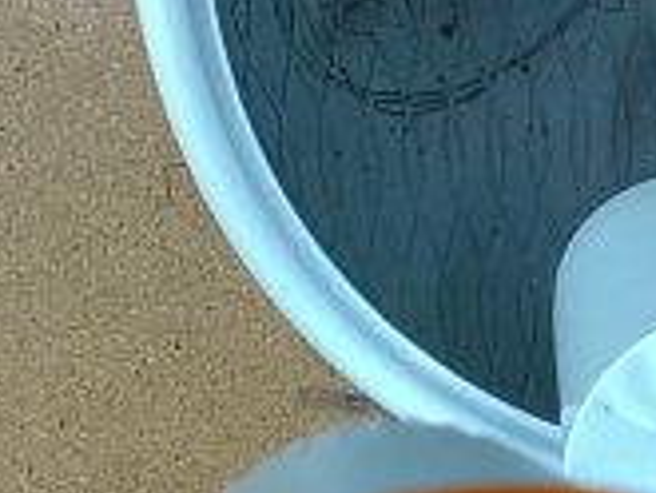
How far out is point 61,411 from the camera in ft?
1.786

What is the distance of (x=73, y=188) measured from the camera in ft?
1.635

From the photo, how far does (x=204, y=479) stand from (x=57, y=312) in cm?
10.2

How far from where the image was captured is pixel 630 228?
268 mm

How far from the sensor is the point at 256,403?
53.3 cm

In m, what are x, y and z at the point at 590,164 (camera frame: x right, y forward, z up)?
(0.063, 0.289, 0.020)

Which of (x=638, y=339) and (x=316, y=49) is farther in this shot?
(x=316, y=49)

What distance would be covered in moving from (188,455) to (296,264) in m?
0.271

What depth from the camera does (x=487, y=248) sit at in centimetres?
30.0

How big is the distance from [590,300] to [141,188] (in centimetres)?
27.7

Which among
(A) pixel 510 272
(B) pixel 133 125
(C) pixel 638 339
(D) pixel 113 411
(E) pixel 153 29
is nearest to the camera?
(C) pixel 638 339

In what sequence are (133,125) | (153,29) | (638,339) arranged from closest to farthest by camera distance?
1. (638,339)
2. (153,29)
3. (133,125)

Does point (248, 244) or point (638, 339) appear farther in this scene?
point (248, 244)

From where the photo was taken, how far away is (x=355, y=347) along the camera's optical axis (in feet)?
0.995

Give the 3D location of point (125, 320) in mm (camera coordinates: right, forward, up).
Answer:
(-86, 521, -31)

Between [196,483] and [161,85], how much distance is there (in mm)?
312

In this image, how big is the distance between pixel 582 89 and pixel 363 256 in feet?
0.221

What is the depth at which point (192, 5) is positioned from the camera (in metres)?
0.275

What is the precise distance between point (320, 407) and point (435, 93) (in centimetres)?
26.9

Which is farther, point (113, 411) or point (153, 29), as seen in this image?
point (113, 411)

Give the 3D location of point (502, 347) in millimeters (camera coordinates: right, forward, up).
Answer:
(45, 311, -26)

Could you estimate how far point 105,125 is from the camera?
1.593 feet

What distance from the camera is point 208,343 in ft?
1.715
